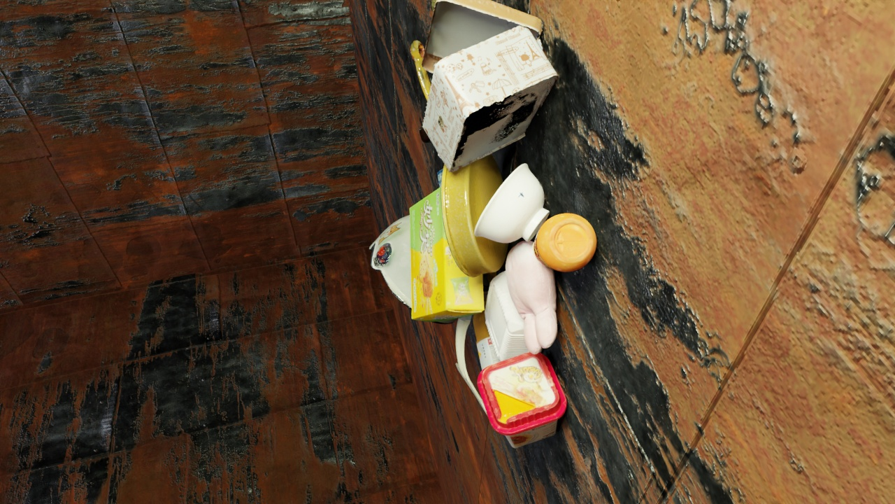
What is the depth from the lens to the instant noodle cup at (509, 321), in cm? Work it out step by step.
Edge pixels: (494, 276), (520, 354)
Actual size across the view ≈ 13.2 cm
Size in pixels = √((520 − 494)² + (354 − 276)²) = 82 px
Focal length ≈ 640 px
Depth = focal length × actual size / size in pixels = 640 × 13.2 / 82 = 103.0 cm
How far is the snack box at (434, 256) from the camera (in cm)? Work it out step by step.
Edge pixels: (440, 188), (444, 322)
Actual size across the view ≈ 22.7 cm
Size in pixels = √((444 − 440)² + (322 − 188)²) = 134 px
Depth = focal length × actual size / size in pixels = 640 × 22.7 / 134 = 108.4 cm
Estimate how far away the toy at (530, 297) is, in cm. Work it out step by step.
Edge pixels: (519, 242), (551, 345)
Actual size across the view ≈ 15.3 cm
Size in pixels = √((551 − 519)² + (345 − 242)²) = 108 px
Depth = focal length × actual size / size in pixels = 640 × 15.3 / 108 = 90.7 cm
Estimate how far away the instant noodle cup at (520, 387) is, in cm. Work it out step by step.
Edge pixels: (509, 359), (539, 440)
Actual size across the view ≈ 13.3 cm
Size in pixels = √((539 − 509)² + (440 − 359)²) = 86 px
Depth = focal length × actual size / size in pixels = 640 × 13.3 / 86 = 99.0 cm
